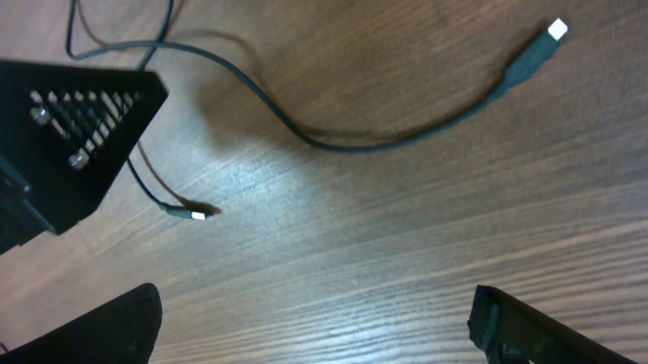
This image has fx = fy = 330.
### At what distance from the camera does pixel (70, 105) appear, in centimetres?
I'd estimate 13.8 centimetres.

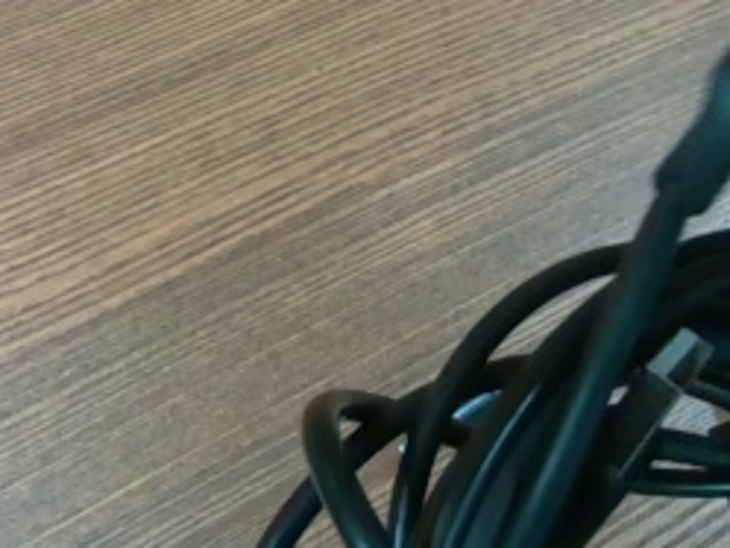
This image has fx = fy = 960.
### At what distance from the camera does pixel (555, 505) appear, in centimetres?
I'd estimate 10.0 centimetres.

